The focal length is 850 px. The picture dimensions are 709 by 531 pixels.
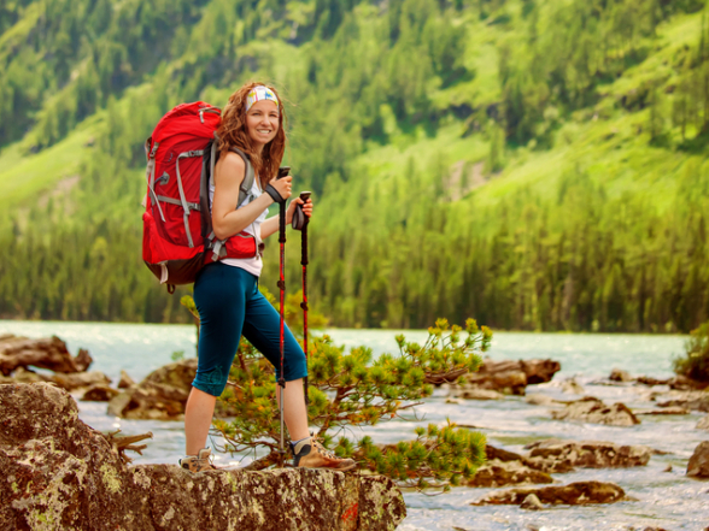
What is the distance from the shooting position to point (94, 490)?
4706 mm

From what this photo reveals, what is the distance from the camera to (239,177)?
18.6ft

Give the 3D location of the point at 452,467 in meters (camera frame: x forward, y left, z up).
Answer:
(8.96, -1.04, -2.14)

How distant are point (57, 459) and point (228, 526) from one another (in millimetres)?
1229

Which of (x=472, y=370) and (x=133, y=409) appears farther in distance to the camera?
(x=133, y=409)

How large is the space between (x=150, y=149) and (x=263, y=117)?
82cm

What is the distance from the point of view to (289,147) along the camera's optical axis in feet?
21.8

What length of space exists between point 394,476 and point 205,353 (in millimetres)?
3908

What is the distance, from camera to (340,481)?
19.7 feet

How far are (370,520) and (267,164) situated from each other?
2.69 metres

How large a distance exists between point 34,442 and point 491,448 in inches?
501

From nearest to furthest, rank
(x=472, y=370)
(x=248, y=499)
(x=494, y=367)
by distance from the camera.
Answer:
(x=248, y=499) → (x=472, y=370) → (x=494, y=367)

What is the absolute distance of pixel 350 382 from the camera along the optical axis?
941 centimetres

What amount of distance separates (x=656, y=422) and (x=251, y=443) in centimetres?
1665

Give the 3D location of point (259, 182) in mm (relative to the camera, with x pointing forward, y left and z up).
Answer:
(6020, 674, 592)

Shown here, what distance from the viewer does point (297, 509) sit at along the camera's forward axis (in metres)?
5.65

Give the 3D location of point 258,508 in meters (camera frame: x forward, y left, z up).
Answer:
(5.46, 0.62, -1.57)

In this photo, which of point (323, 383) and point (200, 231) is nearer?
point (200, 231)

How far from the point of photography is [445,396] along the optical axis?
31.9 metres

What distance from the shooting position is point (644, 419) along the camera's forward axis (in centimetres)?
2384

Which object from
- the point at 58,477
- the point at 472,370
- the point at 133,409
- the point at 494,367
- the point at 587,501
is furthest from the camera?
the point at 494,367

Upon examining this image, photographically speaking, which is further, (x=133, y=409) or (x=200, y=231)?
(x=133, y=409)

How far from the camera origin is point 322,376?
30.9ft
